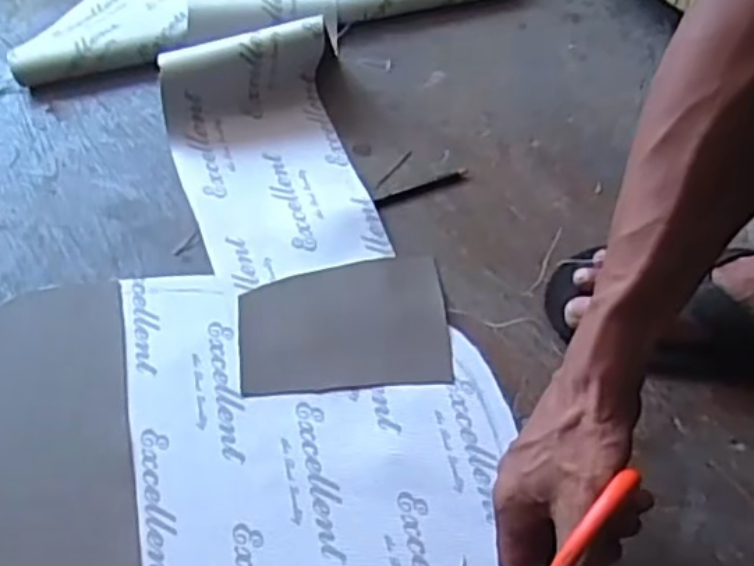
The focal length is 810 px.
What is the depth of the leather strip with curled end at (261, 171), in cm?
67.9
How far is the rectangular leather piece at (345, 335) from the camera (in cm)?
61.8
